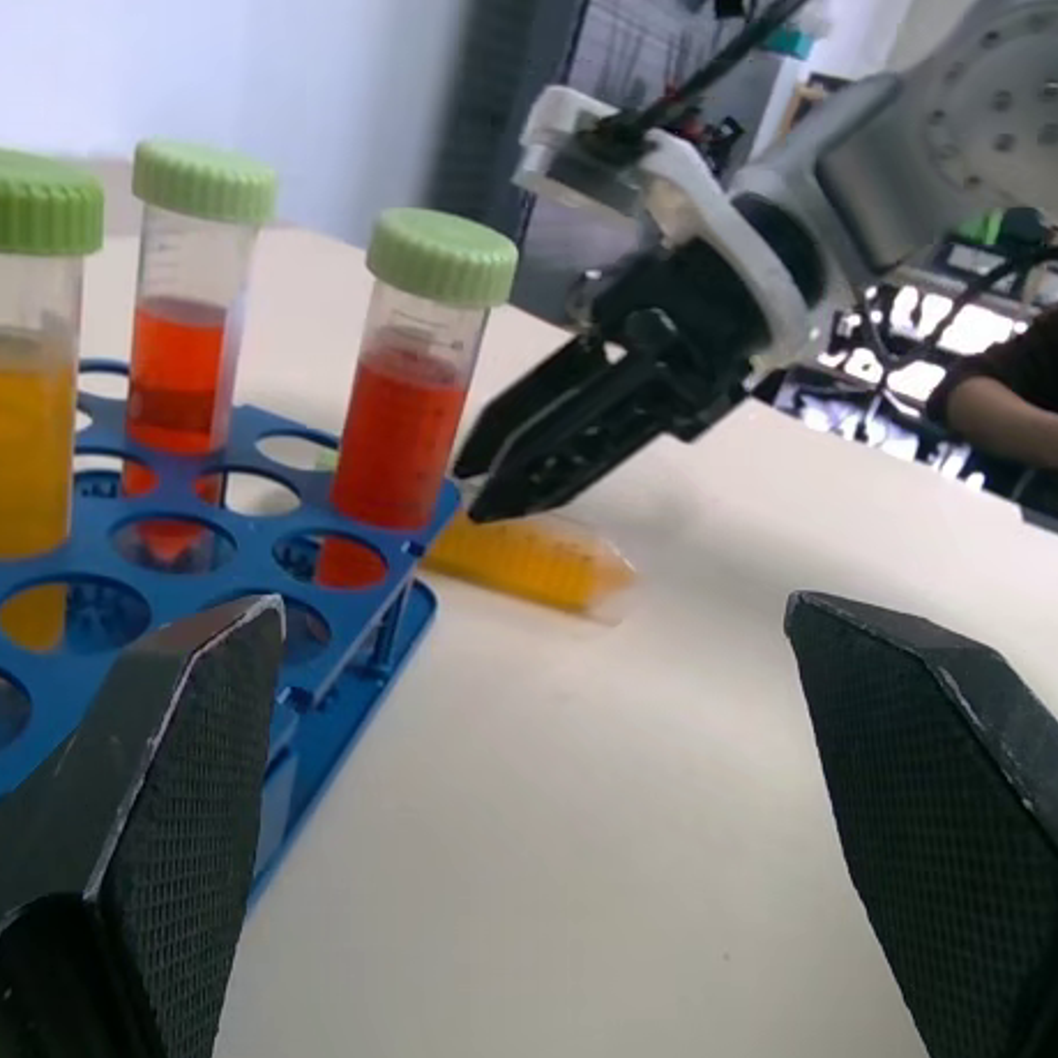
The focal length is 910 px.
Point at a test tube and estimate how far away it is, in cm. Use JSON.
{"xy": [441, 268], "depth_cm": 20.4}
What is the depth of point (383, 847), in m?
0.203
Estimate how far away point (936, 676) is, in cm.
7.2
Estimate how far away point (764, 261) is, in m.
0.274
